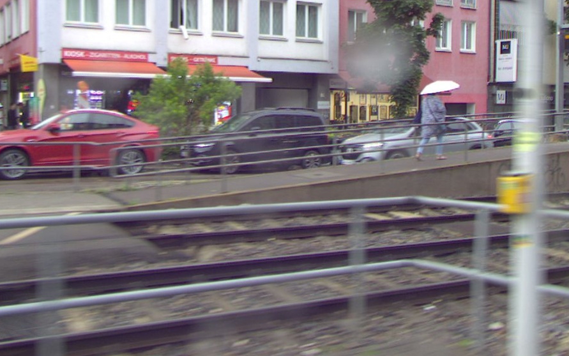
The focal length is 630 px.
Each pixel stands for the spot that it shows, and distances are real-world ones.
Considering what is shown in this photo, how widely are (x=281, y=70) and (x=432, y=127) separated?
1192 cm

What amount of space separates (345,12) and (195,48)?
7878 mm

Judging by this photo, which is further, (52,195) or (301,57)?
(301,57)

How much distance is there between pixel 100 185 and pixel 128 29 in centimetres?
1122

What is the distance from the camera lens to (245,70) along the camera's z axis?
73.0 ft

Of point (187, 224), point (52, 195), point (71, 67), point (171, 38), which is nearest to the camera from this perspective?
point (187, 224)

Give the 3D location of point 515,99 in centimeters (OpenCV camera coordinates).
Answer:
(117, -39, 326)

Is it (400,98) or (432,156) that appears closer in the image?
(432,156)

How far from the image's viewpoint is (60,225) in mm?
7859

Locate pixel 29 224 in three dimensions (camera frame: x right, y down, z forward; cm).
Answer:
(-324, 56, 789)

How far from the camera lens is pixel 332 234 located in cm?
891

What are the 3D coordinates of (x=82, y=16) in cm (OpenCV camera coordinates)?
(-687, -525, 2063)

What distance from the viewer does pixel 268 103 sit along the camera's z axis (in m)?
27.8

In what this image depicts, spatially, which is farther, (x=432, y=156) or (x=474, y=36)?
(x=474, y=36)

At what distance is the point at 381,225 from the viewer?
9570 mm

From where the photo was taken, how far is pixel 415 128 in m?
14.8

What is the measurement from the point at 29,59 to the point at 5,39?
6.22m

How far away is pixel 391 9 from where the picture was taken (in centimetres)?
2389

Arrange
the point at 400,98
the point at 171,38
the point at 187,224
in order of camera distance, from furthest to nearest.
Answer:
the point at 400,98 > the point at 171,38 > the point at 187,224

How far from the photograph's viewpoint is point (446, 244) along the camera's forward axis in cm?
821

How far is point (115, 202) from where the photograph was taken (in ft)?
32.8

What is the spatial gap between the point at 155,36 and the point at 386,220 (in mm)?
14550

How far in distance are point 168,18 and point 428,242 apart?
56.1 ft
